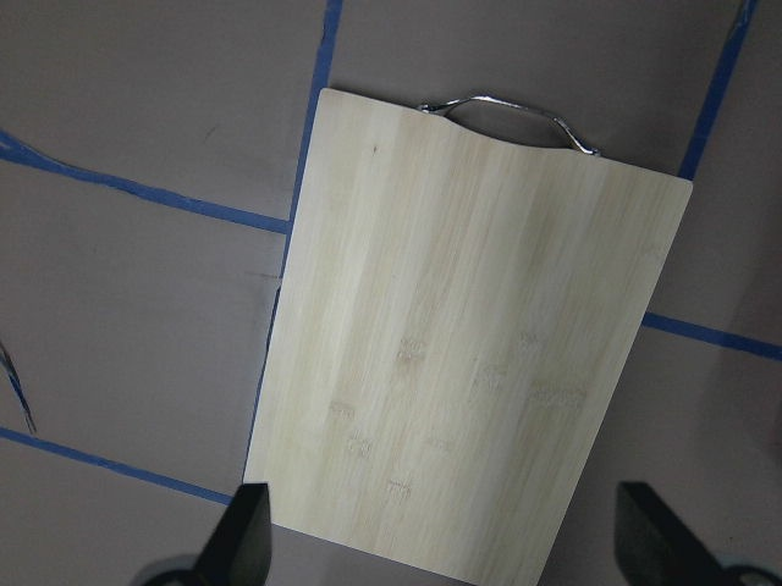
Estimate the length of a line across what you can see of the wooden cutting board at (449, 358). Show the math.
Real size ≈ 32.2 cm
Opposite edges: (398, 559), (505, 143)
Size in pixels = √((505 - 398)² + (559 - 143)²) = 430 px
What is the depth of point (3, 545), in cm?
51.2
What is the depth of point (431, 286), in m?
0.387
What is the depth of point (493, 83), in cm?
36.0
